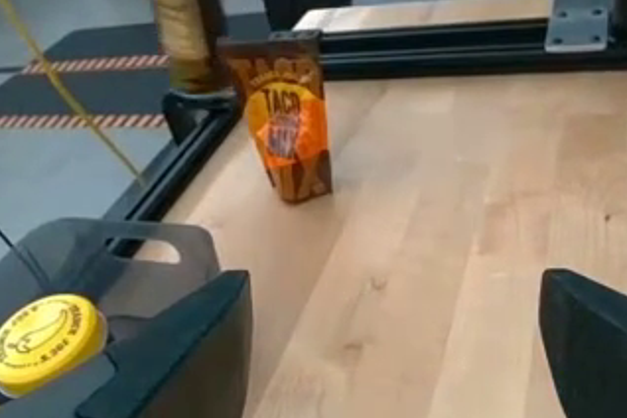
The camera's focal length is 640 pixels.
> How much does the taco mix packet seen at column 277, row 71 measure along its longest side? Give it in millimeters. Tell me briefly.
119mm, roughly.
